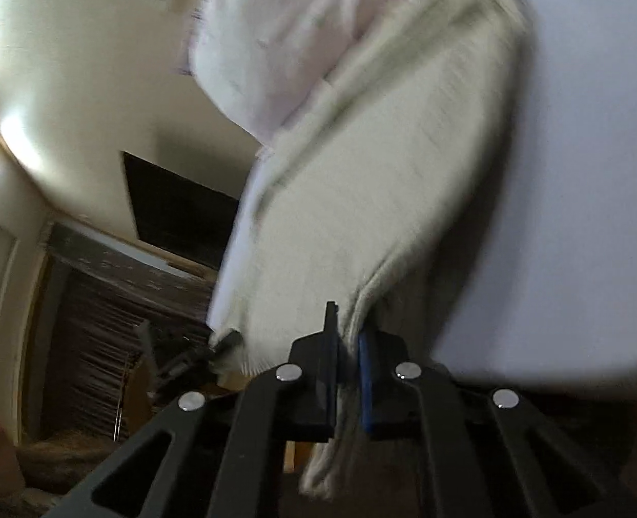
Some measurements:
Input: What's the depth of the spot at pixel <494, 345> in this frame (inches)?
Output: I'd say 4.0 in.
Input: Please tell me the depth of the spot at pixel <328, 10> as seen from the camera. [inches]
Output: That's 14.2 in.
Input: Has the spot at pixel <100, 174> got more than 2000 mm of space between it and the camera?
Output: No
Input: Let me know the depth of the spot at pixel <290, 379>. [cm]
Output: The spot at pixel <290, 379> sits about 8.6 cm away.
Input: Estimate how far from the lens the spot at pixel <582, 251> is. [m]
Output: That's 0.076 m.
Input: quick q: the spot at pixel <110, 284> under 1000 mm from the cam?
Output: No
